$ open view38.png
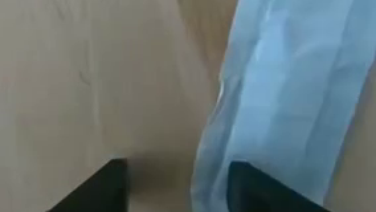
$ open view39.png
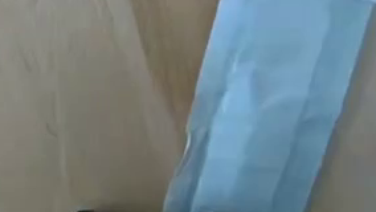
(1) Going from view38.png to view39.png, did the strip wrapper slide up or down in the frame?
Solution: Down.
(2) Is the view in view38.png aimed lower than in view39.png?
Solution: Yes.
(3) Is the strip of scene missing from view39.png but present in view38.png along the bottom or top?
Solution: Bottom.
